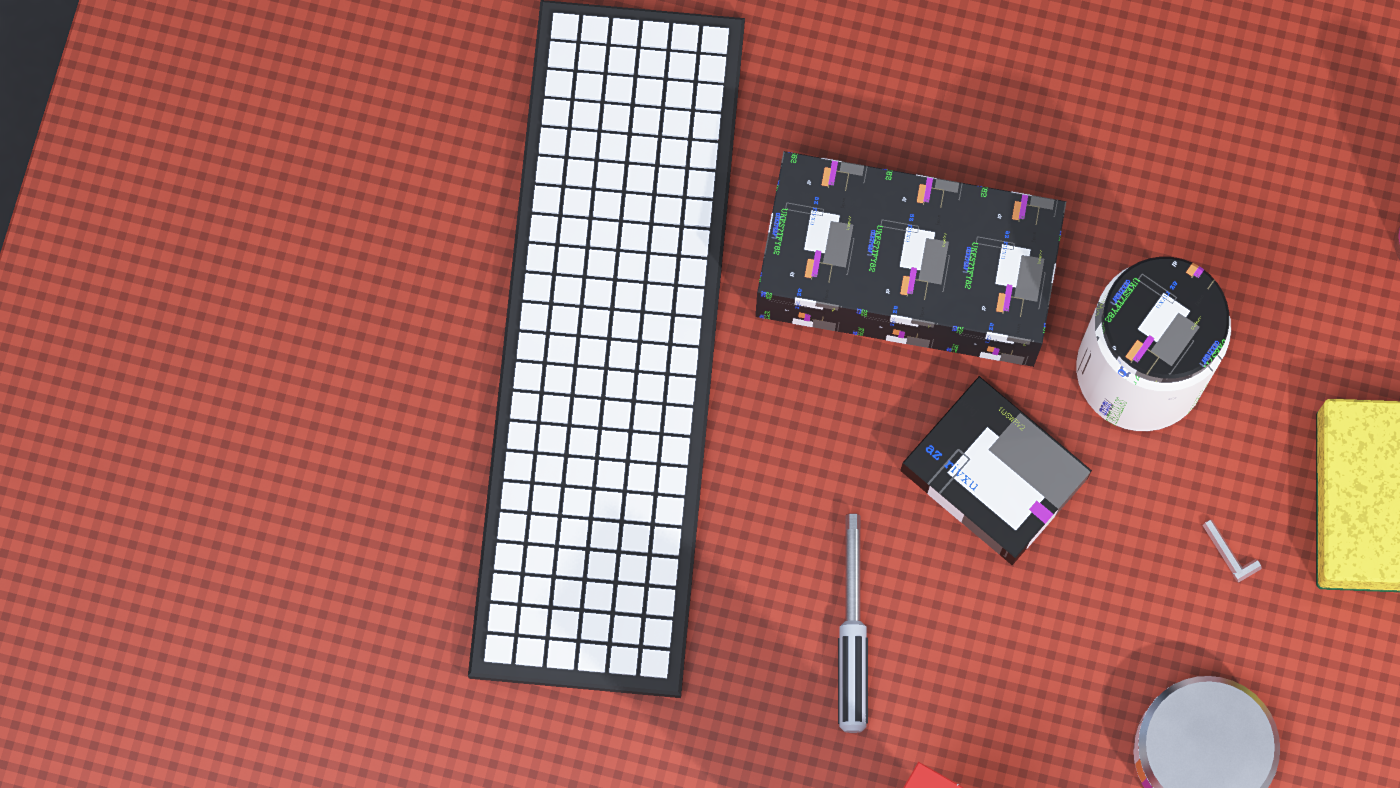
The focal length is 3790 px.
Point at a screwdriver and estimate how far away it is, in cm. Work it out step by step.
Location: (852, 642)
Endpoints: (853, 513), (853, 732)
Size in pixels = 732 - 513 = 219 px
True size ≈ 13.5 cm
Distance from the camera = focal length × true size / size in pixels = 3790 × 13.5 / 219 = 233.6 cm
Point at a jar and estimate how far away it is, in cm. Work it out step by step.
Location: (1153, 343)
Endpoints: (1093, 313), (1213, 373)
Size in pixels = √((1213 - 1093)² + (373 - 313)²) = 134 px
True size ≈ 7.9 cm
Distance from the camera = focal length × true size / size in pixels = 3790 × 7.9 / 134 = 223.4 cm
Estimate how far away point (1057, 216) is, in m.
2.317
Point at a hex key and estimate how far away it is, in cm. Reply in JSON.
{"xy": [1229, 555], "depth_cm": 232.5}
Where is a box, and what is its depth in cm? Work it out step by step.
Location: (910, 259)
Endpoints: (768, 233), (1052, 284)
Size in pixels = √((1052 - 768)² + (284 - 233)²) = 289 px
True size ≈ 17.5 cm
Distance from the camera = focal length × true size / size in pixels = 3790 × 17.5 / 289 = 229.5 cm
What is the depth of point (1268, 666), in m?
2.316
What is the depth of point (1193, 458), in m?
2.345
